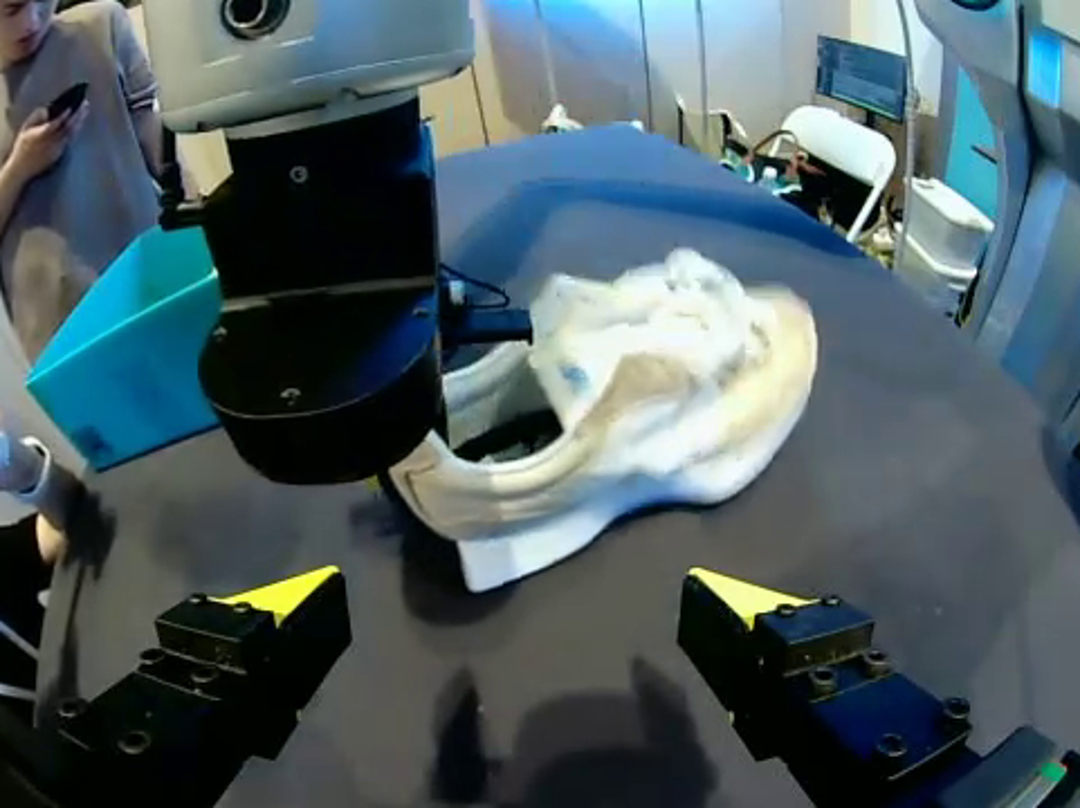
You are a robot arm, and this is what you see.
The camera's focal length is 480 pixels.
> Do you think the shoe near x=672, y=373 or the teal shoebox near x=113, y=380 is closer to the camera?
The shoe
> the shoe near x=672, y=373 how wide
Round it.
Approximately 14 centimeters
